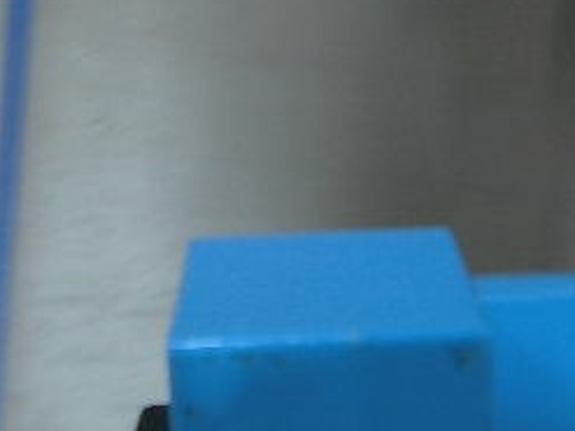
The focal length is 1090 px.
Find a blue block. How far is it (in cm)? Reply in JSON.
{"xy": [327, 352], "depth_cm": 12.7}
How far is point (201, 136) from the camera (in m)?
0.420
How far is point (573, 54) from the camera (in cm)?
41.6
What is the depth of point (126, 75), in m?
0.415
